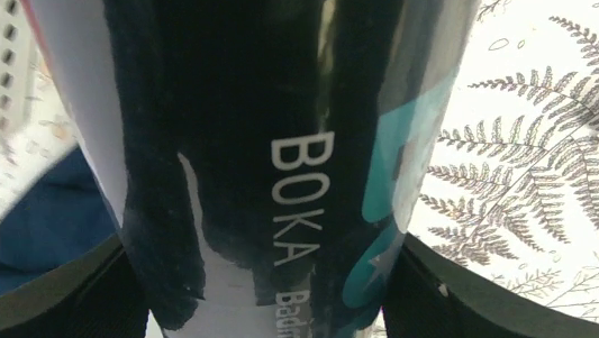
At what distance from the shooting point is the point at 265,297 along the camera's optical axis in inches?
3.53

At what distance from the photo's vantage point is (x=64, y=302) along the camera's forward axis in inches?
3.12

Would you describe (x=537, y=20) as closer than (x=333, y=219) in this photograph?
No

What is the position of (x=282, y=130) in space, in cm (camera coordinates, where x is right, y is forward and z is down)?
(-0.2, 6.4, -0.5)

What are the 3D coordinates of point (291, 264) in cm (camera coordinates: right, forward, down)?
(-0.1, 8.4, 1.7)

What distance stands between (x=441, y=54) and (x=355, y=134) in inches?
0.63

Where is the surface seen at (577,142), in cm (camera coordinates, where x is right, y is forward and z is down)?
(12.8, 22.8, -1.3)

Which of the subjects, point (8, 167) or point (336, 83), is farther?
point (8, 167)

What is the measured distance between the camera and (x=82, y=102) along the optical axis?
2.68 inches

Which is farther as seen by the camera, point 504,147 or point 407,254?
point 504,147

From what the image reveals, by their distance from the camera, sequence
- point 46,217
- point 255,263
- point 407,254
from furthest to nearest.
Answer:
point 46,217, point 407,254, point 255,263

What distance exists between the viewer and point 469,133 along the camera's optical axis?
0.239 metres

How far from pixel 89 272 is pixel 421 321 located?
0.220 ft

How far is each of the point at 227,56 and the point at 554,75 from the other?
0.205m

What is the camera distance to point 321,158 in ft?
0.226

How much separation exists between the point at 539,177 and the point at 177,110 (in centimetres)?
22.1

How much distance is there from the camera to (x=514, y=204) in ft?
0.817

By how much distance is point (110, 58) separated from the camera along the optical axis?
59 mm

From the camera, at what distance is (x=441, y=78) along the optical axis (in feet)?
0.232

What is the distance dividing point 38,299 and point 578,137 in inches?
9.05

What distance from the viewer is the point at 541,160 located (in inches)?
9.30

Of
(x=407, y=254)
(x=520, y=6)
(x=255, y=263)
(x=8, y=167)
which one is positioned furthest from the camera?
(x=8, y=167)

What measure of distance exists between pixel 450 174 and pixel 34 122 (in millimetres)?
259
